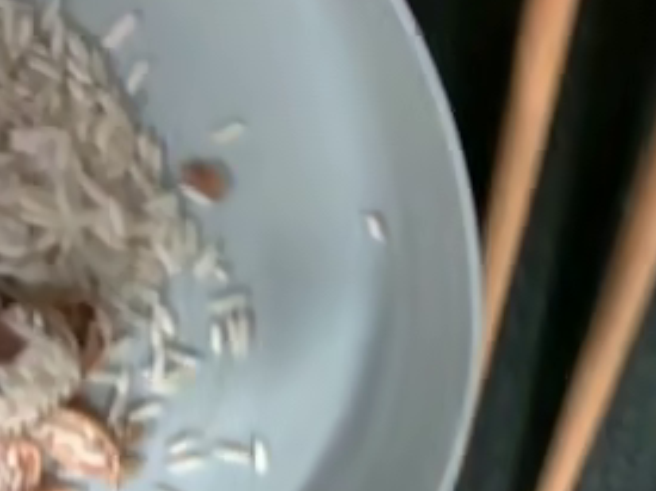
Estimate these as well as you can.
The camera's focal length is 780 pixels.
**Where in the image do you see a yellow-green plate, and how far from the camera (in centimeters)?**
not in this picture

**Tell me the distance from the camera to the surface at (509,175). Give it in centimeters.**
12.2

